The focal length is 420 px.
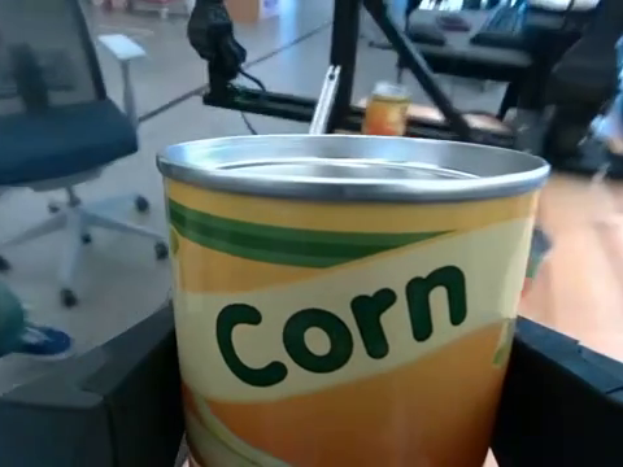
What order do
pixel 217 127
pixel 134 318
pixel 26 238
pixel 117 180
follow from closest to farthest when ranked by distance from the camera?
pixel 134 318 < pixel 26 238 < pixel 117 180 < pixel 217 127

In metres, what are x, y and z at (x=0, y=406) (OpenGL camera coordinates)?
(-0.029, -0.016, -0.038)

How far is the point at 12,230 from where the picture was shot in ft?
5.907

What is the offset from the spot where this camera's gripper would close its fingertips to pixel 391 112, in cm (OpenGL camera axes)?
(11.6, 20.5, -54.3)

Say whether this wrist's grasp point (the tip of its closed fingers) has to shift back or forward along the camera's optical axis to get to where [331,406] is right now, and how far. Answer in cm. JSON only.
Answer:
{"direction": "back", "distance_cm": 4.6}

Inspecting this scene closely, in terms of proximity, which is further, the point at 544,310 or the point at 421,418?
the point at 544,310

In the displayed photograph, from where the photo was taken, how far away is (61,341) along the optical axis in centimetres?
130.0

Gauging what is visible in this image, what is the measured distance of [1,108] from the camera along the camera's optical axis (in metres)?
1.454

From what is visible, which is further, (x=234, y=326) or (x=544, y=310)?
(x=544, y=310)

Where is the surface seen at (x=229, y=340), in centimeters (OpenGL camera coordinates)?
(-1.3, -1.7, -6.5)

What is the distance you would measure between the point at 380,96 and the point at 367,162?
0.578m

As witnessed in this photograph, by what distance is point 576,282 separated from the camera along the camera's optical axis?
1.536 feet

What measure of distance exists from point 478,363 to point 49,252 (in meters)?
1.980

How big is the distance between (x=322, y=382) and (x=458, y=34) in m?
1.237

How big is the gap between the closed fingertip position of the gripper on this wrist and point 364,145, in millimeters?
44

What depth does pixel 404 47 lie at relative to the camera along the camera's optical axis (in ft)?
2.172

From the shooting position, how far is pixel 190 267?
0.219 ft

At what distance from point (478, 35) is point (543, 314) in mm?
874

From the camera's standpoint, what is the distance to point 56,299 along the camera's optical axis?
4.919 feet

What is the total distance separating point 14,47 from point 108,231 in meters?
0.781

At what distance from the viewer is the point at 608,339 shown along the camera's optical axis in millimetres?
405

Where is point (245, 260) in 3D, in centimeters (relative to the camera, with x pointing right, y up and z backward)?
(-0.9, -0.4, -6.0)

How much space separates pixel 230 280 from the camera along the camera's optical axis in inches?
2.44

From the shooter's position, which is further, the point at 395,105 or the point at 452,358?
the point at 395,105

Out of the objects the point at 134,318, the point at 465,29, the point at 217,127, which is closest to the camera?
the point at 465,29

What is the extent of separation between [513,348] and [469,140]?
0.695 m

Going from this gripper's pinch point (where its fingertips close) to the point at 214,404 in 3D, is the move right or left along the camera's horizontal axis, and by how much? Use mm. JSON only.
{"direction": "left", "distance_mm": 21}
